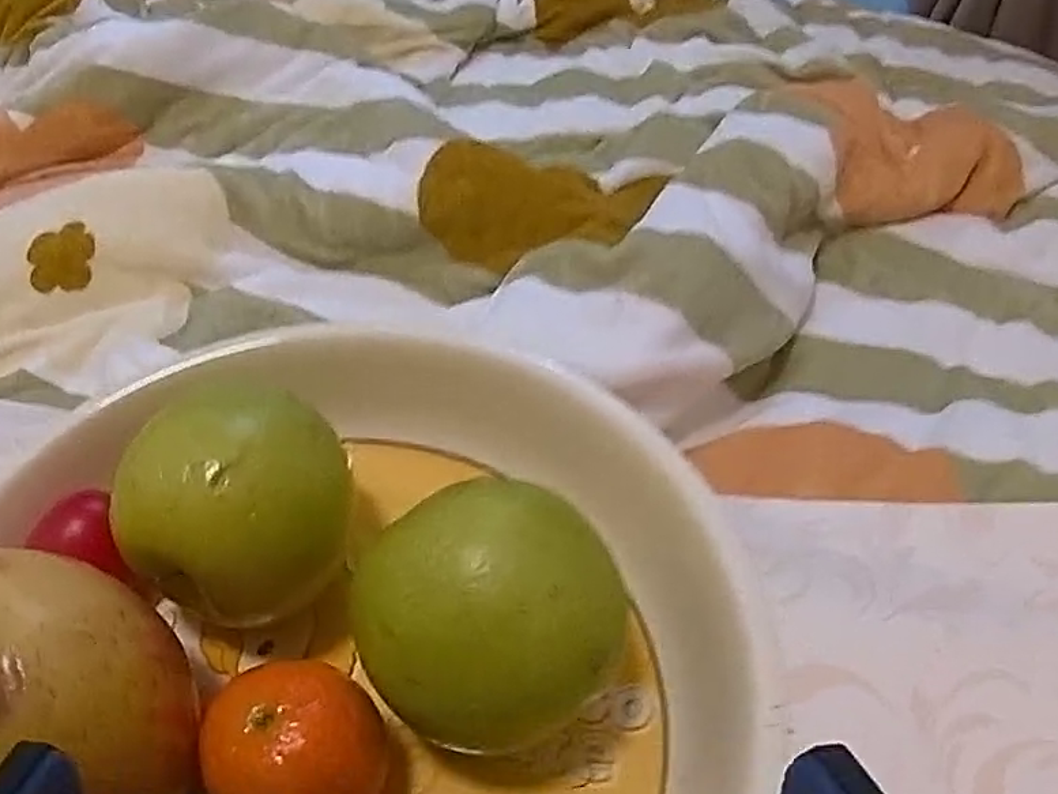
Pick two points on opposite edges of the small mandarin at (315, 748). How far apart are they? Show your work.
Actual span ≈ 3.8 cm
Endpoints: (198, 750), (392, 747)
Span in pixels = sqrt((392 - 198)^2 + (750 - 747)^2) = 194 px
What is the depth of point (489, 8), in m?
0.810
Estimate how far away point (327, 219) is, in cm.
59.3
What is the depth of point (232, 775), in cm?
14.9
